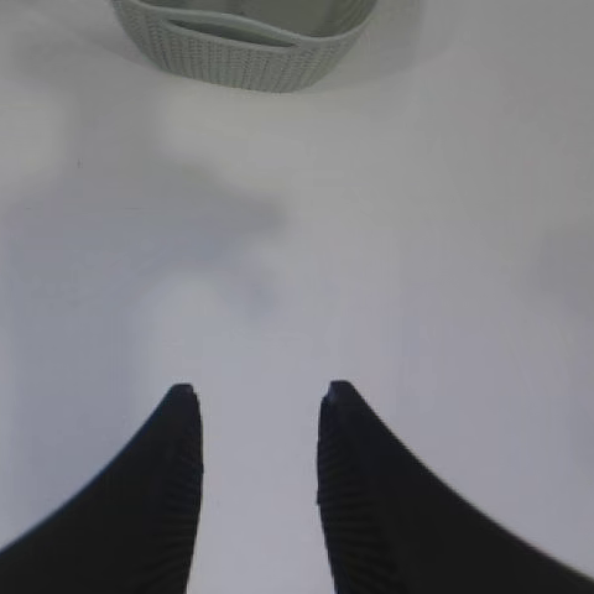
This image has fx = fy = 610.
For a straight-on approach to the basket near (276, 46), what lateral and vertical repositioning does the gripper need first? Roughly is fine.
Right 1 centimetre / up 5 centimetres

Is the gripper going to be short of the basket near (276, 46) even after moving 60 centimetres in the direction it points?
Nope

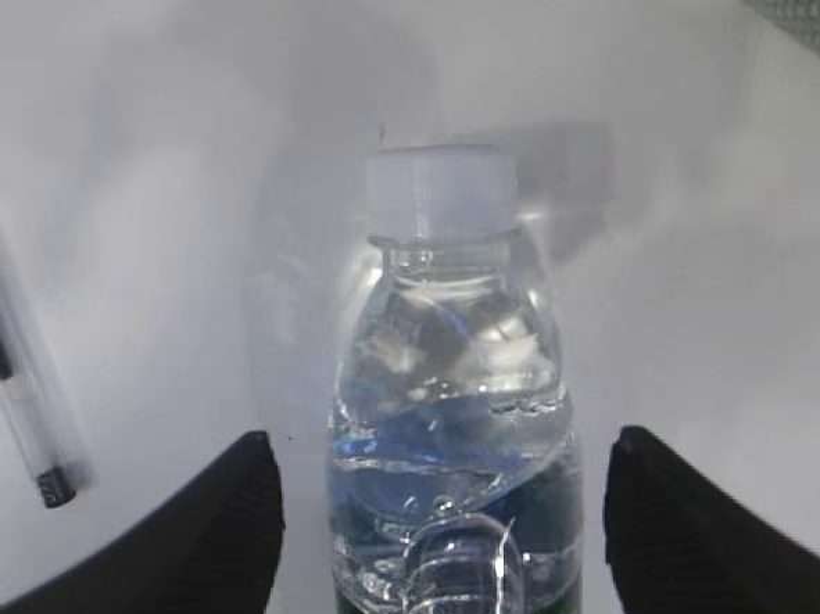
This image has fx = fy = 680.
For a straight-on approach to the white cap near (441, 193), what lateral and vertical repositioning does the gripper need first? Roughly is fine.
Right 0 centimetres / up 3 centimetres

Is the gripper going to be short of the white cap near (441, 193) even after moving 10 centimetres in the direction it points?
Nope

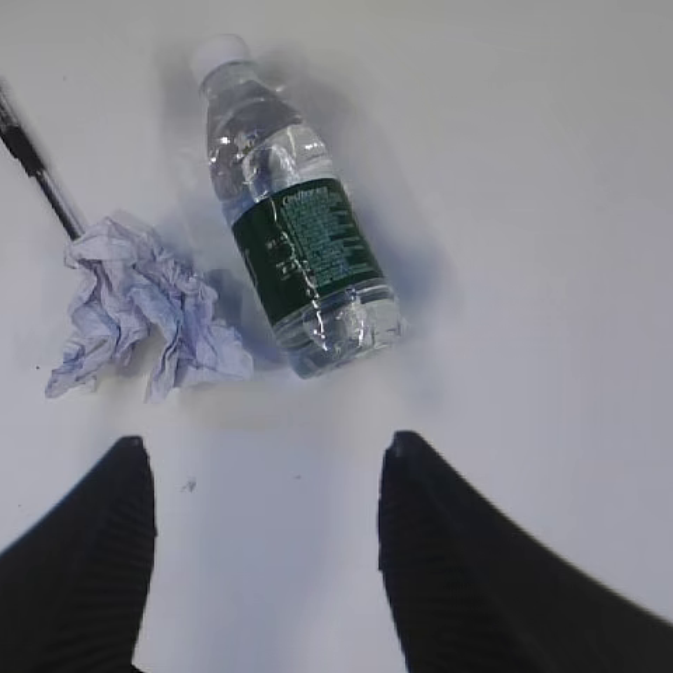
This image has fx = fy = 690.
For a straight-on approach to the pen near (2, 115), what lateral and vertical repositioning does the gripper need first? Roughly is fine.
Left 14 centimetres / up 1 centimetre

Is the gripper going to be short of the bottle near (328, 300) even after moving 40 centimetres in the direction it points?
Nope

